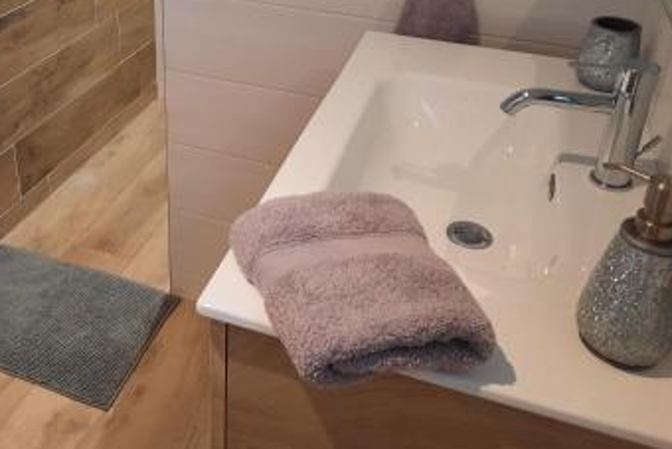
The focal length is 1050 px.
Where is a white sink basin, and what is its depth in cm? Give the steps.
Position in the image: (465, 157)
Edges: (327, 97), (619, 220)
Apparent size = √((619 - 327)² + (220 - 97)²) = 317 px
Actual size ≈ 41.8 cm
Depth = focal length · actual size / apparent size = 1050 · 41.8 / 317 = 138.5 cm
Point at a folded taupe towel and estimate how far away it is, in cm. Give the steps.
Position in the image: (358, 287)
Edges: (236, 222), (489, 357)
Apparent size = √((489 - 236)² + (357 - 222)²) = 287 px
Actual size ≈ 27.9 cm
Depth = focal length · actual size / apparent size = 1050 · 27.9 / 287 = 102.1 cm
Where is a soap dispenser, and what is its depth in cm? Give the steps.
Position in the image: (639, 281)
Edges: (617, 364), (665, 175)
Apparent size = √((665 - 617)² + (364 - 175)²) = 195 px
Actual size ≈ 18.4 cm
Depth = focal length · actual size / apparent size = 1050 · 18.4 / 195 = 99.1 cm
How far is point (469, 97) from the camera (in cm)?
143.7
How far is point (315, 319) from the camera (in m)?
1.004
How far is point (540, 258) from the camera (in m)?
1.235
